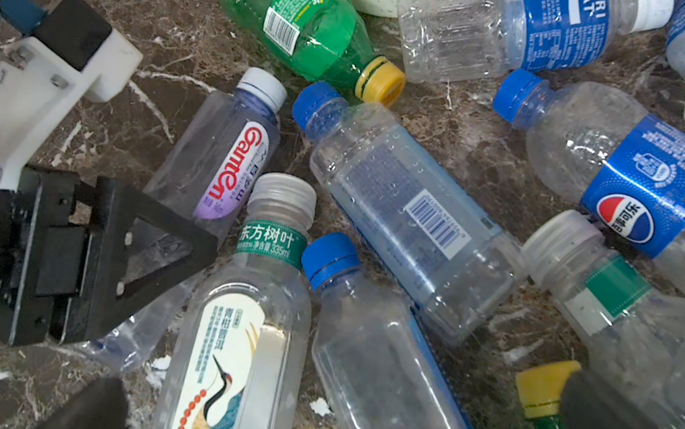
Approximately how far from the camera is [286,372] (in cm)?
23.4

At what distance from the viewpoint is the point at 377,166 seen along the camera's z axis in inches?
9.44

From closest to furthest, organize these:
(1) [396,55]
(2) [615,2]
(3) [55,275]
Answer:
(3) [55,275], (2) [615,2], (1) [396,55]

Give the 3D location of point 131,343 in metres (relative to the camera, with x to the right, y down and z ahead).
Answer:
(-0.127, 0.070, 0.287)

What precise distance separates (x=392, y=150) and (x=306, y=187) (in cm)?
6.1

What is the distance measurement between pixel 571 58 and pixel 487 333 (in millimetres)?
159

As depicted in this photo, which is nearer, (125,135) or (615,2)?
(615,2)

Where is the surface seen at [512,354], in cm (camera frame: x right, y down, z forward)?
(9.1, 6.8, 25.5)

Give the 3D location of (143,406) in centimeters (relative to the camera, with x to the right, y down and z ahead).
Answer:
(-11.7, 10.3, 28.6)

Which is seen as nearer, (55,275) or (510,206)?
(55,275)

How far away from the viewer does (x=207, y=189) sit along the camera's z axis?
26.2cm

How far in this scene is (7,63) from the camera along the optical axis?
0.632 feet

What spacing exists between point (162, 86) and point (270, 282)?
0.207m

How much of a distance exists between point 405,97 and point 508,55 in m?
0.076

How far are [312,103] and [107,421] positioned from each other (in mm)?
207

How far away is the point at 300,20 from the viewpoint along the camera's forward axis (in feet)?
0.915

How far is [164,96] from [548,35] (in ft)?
0.926

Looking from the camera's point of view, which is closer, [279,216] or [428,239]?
[428,239]

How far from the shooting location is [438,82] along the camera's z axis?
11.19 inches

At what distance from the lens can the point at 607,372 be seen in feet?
0.702

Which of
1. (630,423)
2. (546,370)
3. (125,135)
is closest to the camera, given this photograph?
(630,423)

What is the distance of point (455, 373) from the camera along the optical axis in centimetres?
25.9

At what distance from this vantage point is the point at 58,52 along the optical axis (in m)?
0.198
